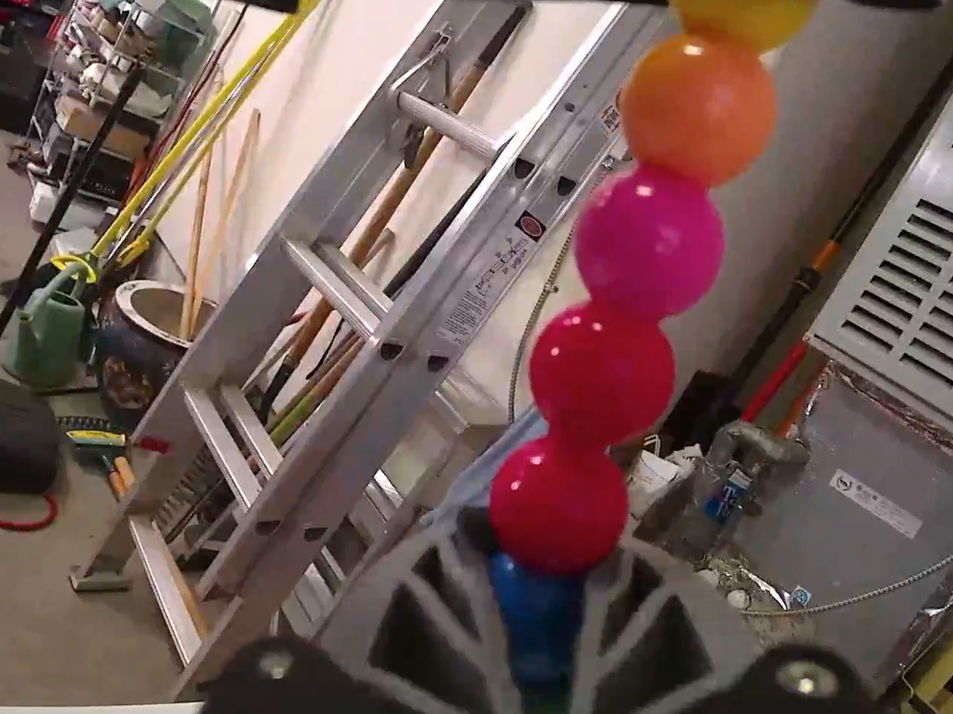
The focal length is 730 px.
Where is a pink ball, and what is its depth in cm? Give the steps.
Position in the image: (649, 259)
Edge pixels: (581, 215), (718, 271)
Span in the image = sqrt((718 - 581)**2 + (271 - 215)**2) = 148 px
True span ~ 2.1 cm
Distance = focal length * true span / span in the image = 730 * 2.1 / 148 = 10.4 cm
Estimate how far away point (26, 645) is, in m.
1.124
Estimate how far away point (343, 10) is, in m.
2.010
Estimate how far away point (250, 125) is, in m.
2.190
